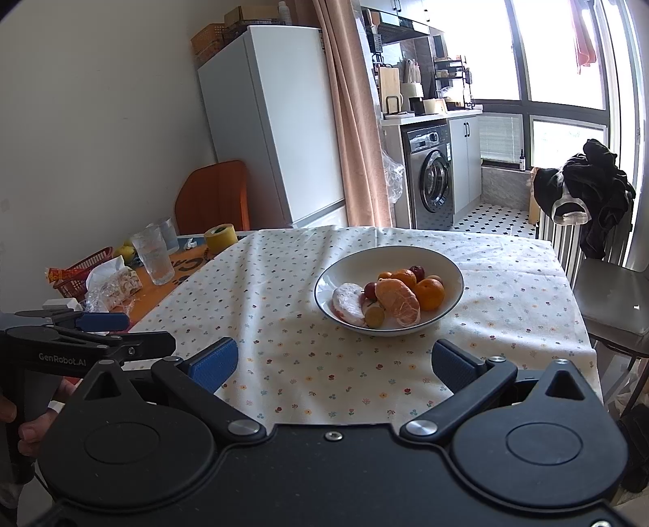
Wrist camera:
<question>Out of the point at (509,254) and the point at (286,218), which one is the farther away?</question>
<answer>The point at (286,218).</answer>
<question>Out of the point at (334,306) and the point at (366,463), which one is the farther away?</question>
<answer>The point at (334,306).</answer>
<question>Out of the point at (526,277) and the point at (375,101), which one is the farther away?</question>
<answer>The point at (375,101).</answer>
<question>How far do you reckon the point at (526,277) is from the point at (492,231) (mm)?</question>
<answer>About 1997 millimetres apart.</answer>
